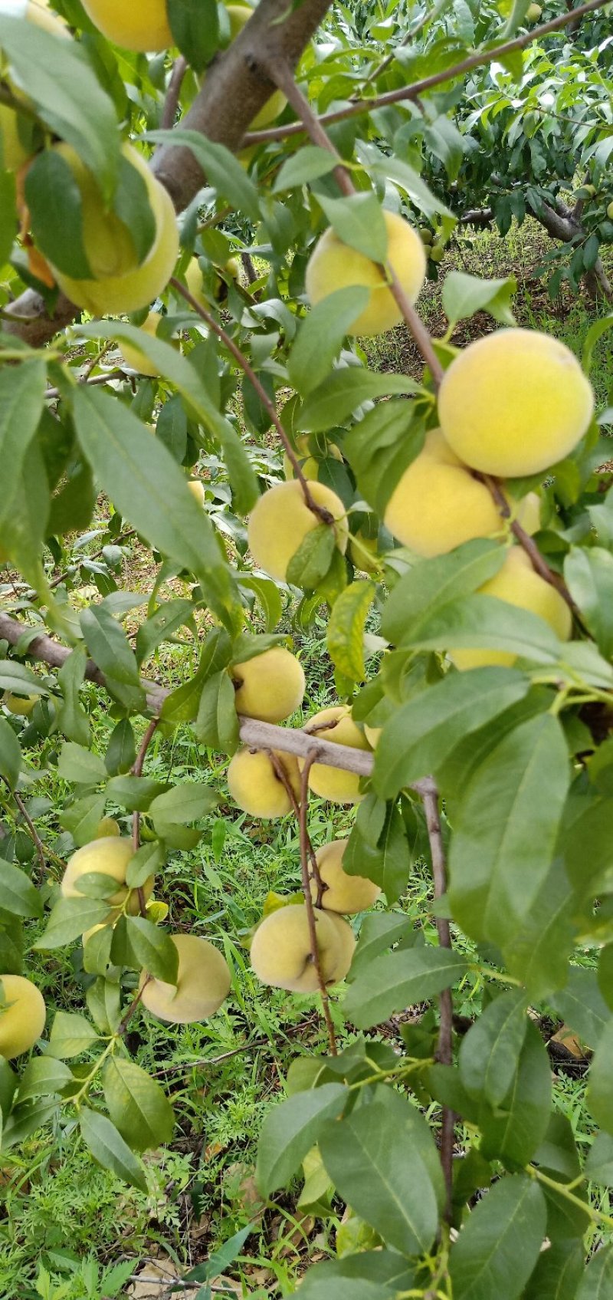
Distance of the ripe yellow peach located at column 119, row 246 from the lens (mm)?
The camera is 506 mm from the ripe yellow peach located at column 119, row 246.
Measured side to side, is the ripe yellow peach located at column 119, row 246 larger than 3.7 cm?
yes
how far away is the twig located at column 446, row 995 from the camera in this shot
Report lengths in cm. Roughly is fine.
The depth is 70 cm.
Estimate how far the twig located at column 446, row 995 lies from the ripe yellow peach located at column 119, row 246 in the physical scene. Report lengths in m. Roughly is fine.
They're about 0.46 m apart.
